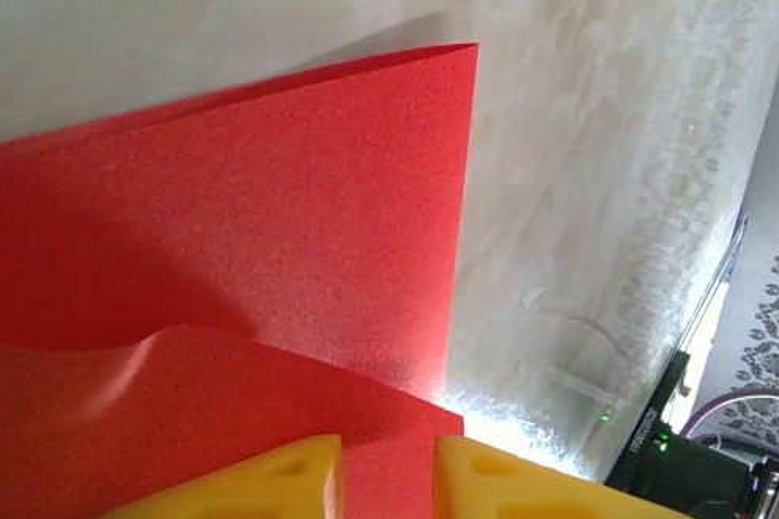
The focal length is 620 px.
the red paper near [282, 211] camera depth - 2.9 inches.
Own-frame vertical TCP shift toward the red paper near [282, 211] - Up.
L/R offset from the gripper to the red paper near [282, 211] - 0.5 inches to the left.
